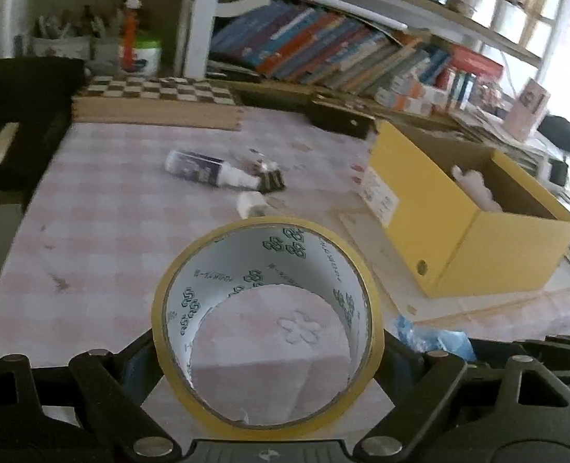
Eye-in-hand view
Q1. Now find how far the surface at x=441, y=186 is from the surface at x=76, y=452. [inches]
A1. 16 inches

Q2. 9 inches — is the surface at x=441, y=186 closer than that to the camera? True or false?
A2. false

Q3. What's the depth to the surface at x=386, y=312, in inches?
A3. 15 inches

